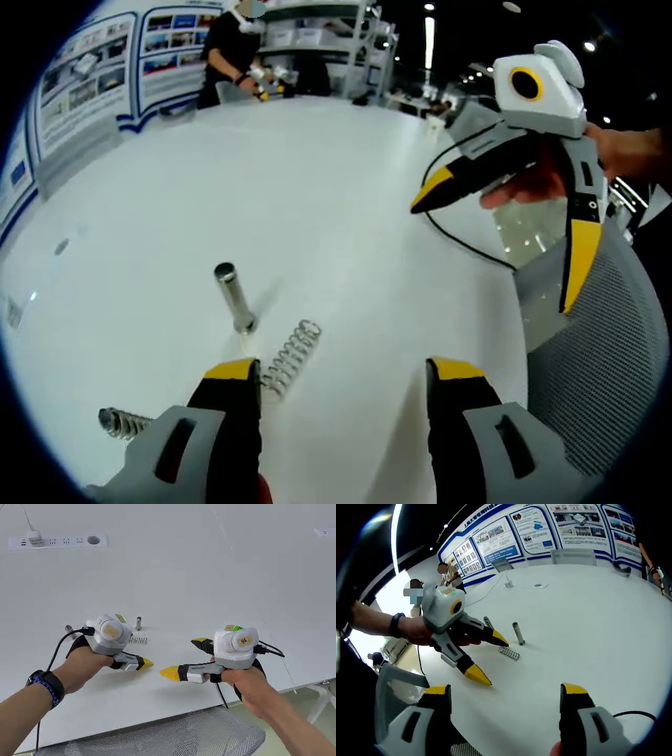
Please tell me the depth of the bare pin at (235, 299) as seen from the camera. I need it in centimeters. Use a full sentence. From where the picture was taken, the bare pin at (235, 299) is about 10.7 centimetres away.
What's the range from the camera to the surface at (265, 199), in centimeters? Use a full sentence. The depth of the surface at (265, 199) is 24.1 centimetres.
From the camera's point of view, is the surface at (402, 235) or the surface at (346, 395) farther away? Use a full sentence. Between the surface at (346, 395) and the surface at (402, 235), the more distant from the lens is the surface at (402, 235).
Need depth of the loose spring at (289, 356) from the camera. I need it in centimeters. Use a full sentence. The image puts the loose spring at (289, 356) at a depth of 12.7 centimetres.
